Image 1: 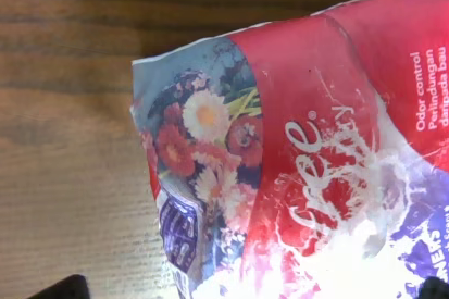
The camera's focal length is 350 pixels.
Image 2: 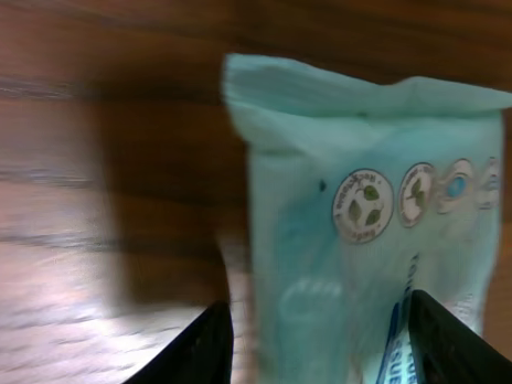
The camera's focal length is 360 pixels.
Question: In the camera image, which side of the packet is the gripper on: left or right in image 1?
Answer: left

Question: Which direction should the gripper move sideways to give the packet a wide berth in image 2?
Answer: left

